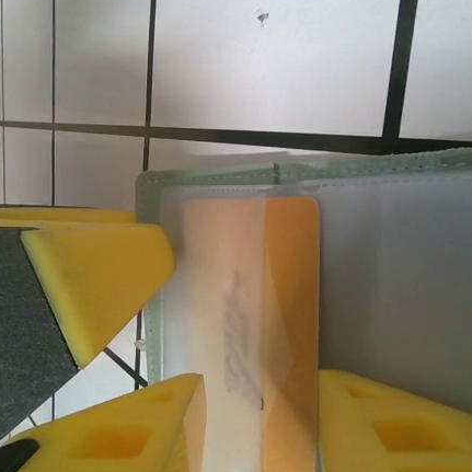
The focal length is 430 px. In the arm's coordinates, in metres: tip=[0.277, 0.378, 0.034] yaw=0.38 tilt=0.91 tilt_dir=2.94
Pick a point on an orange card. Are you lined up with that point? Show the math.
Orange card: pixel (252, 296)
Going straight down, the gripper lands at: (284, 385)
Offset right in the image ≈ -0.010 m
Offset up in the image ≈ 0.020 m
Image right, in the arm's axes = (cos(yaw), sin(yaw)) = (cos(0.38), sin(0.38)) = (0.929, 0.371)
Image up, in the arm's axes = (-sin(yaw), cos(yaw)) = (-0.371, 0.929)
Move = offset right × image right + offset up × image up = -0.010 × (0.929, 0.371) + 0.020 × (-0.371, 0.929) = (-0.017, 0.015) m
Target = tip + move = (0.277, 0.378) + (-0.017, 0.015) = (0.260, 0.393) m
Length of the move = √((-0.017)² + 0.015²) = 0.023 m
Lined up (within 0.02 m)? 0.023 ≥ 0.02, so no
